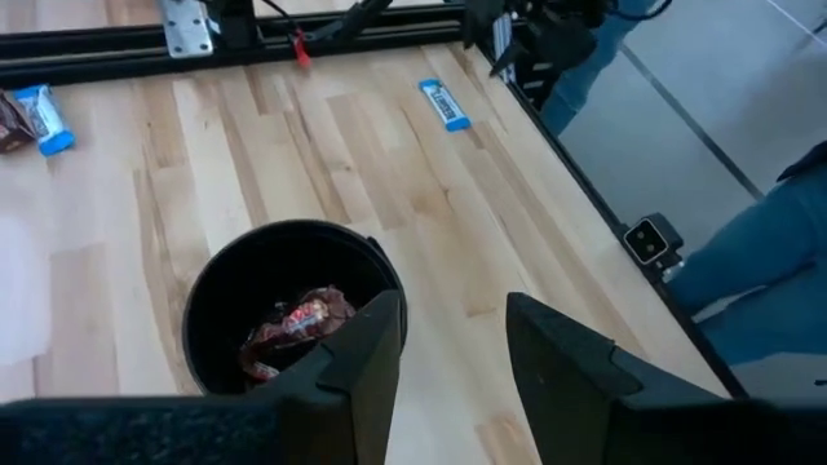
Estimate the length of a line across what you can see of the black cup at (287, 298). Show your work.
Physical span ≈ 14.3 cm
Endpoints: (183, 331), (391, 266)
Span in the image = √((391 − 183)² + (331 − 266)²) = 218 px
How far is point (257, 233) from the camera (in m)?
0.305
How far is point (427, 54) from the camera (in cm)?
64.5
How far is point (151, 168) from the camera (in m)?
0.449
